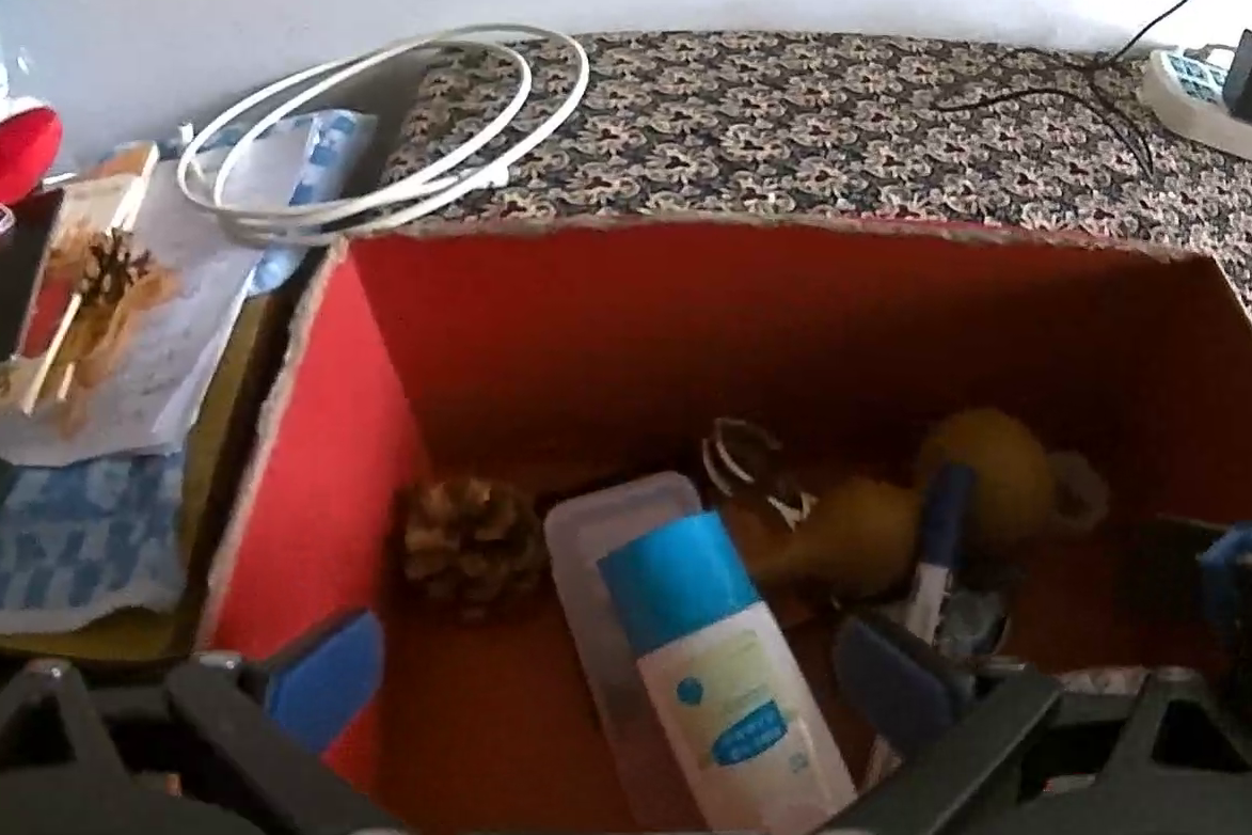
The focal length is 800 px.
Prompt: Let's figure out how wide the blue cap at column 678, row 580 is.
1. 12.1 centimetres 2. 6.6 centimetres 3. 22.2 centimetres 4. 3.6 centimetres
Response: 4

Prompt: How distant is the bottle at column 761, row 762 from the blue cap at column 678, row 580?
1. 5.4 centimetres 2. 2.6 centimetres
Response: 1

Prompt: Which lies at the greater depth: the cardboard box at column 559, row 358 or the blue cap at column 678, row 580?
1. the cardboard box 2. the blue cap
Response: 1

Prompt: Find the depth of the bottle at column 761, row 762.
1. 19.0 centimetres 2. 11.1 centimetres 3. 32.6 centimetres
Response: 1

